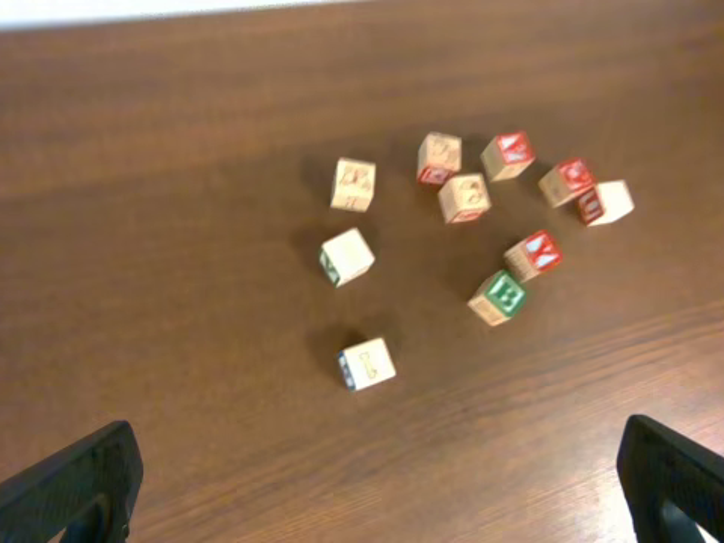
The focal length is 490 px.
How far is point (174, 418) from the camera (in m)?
0.34
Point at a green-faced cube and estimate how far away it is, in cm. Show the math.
Location: (496, 302)
Opposite edges: (481, 316), (516, 281)
Apparent size = √((516 − 481)² + (316 − 281)²) = 49 px
True size ≈ 4.1 cm
Distance from the camera = focal length × true size ÷ apparent size = 490 × 4.1 ÷ 49 = 41.0 cm
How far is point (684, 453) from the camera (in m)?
0.08
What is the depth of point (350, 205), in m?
0.41
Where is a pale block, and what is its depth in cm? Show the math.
Location: (367, 364)
Opposite edges: (343, 372), (389, 356)
Apparent size = √((389 − 343)² + (372 − 356)²) = 49 px
True size ≈ 3.5 cm
Distance from the camera = focal length × true size ÷ apparent size = 490 × 3.5 ÷ 49 = 35.0 cm
